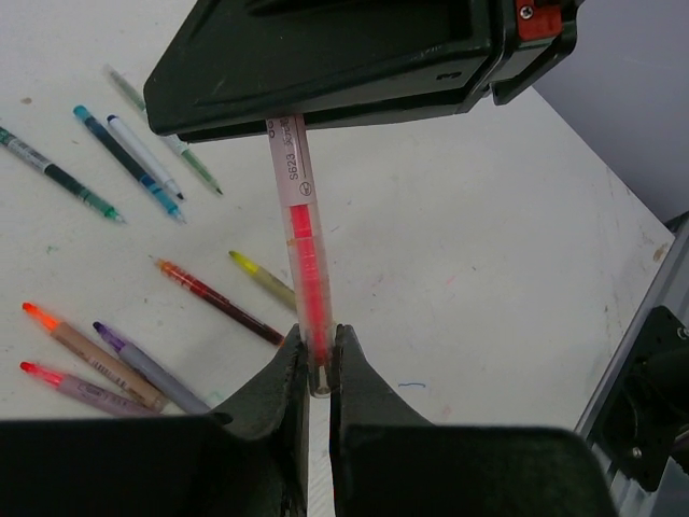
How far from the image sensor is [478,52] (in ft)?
0.296

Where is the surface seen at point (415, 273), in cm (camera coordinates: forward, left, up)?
(37.6, -5.7, -1.0)

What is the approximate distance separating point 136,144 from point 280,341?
0.624ft

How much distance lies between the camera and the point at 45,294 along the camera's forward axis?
0.870ft

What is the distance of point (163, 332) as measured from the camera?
0.924 ft

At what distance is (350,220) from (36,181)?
0.774 ft

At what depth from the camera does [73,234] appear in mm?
285

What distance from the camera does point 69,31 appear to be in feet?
1.137

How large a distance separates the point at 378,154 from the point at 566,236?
0.777 ft

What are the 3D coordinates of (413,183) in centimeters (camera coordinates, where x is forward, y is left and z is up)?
(41.9, -6.2, 7.8)

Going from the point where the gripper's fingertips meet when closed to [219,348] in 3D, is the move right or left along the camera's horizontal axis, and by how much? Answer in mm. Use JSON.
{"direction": "left", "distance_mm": 84}

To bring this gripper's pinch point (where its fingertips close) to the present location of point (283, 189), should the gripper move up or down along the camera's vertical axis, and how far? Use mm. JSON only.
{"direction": "up", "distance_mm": 45}

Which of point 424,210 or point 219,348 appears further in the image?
point 424,210

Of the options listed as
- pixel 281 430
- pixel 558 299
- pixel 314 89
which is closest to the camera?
pixel 281 430

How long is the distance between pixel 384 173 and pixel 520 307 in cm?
18.5

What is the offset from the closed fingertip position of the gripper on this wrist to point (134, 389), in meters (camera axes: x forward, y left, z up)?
(0.106, 0.125, -0.053)

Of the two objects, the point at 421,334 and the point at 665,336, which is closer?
the point at 421,334

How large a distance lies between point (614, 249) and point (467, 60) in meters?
0.494

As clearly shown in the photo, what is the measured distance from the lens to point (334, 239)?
0.359 m

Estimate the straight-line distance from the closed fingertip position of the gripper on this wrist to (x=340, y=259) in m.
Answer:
0.208

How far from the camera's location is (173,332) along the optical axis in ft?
0.932

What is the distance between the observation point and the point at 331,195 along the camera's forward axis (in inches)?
14.82

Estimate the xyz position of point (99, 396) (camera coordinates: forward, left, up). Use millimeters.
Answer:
(246, 149, -80)

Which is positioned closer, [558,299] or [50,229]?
[50,229]

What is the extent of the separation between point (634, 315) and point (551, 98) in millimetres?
334

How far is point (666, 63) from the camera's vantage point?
505mm

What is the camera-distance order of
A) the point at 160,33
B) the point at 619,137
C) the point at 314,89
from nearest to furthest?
1. the point at 314,89
2. the point at 160,33
3. the point at 619,137
